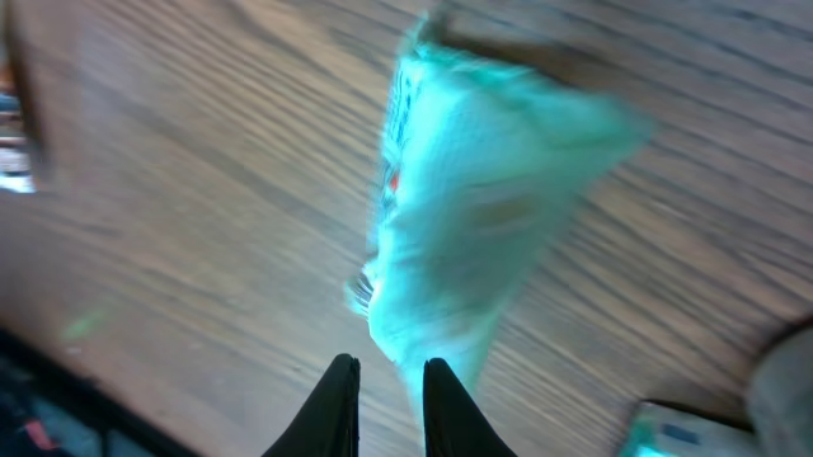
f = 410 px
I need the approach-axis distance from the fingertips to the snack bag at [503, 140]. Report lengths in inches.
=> 2.5
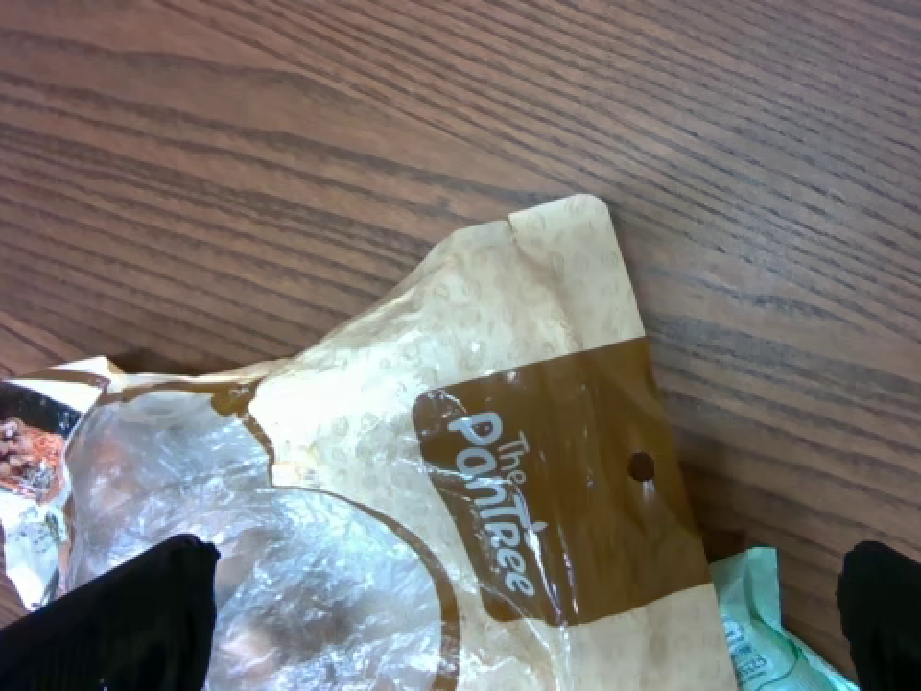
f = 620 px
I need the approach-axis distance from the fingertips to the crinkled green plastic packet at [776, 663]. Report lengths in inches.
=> 2.0
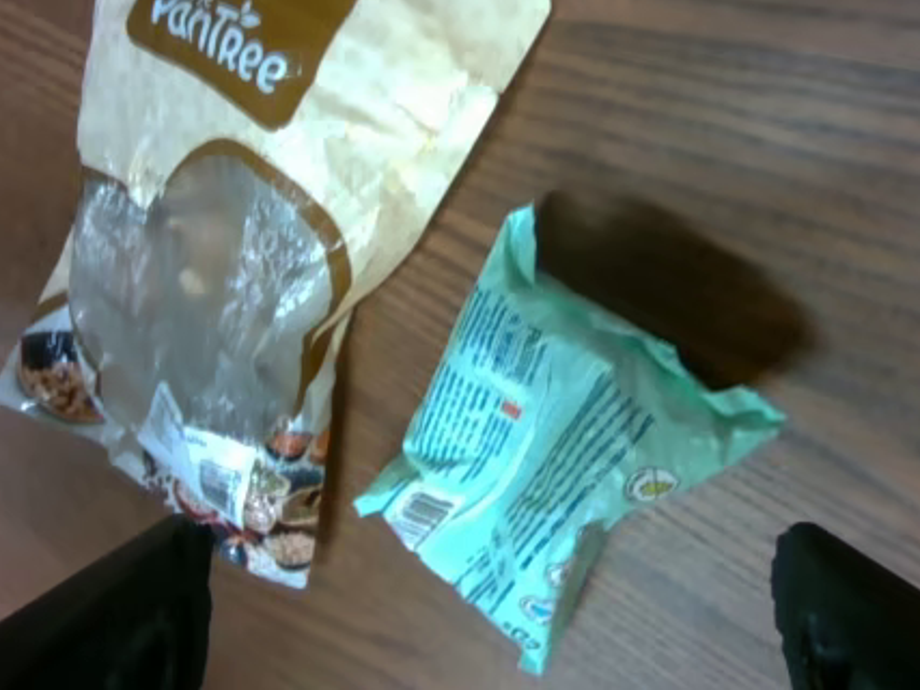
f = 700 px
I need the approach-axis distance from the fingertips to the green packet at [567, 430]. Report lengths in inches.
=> 2.7
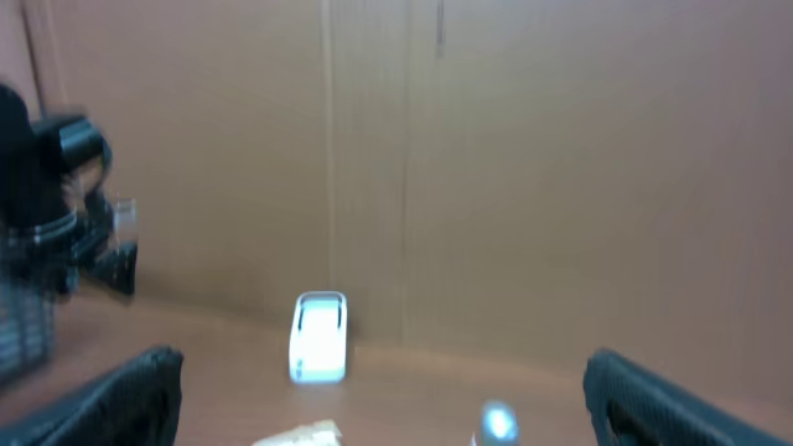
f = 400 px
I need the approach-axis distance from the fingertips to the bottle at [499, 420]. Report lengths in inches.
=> 6.6
